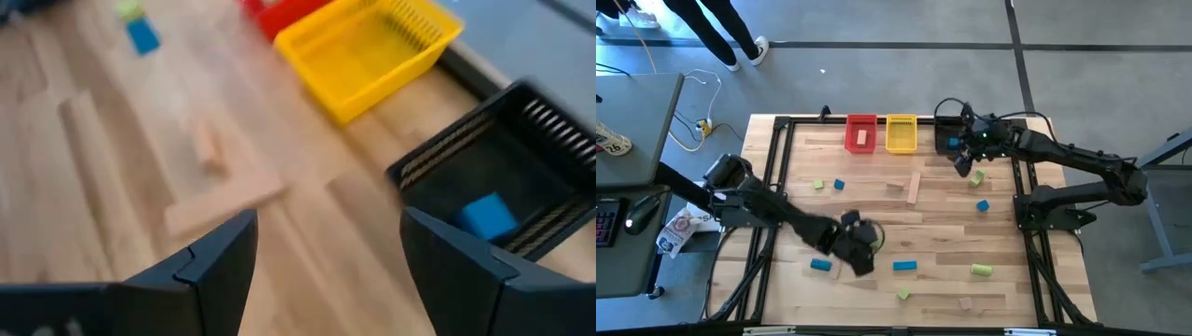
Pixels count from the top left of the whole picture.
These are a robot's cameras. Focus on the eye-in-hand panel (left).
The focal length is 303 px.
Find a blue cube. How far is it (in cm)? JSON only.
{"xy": [489, 215], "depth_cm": 24.1}
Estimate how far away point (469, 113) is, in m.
0.253
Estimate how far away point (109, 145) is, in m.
0.355
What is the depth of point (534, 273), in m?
0.061
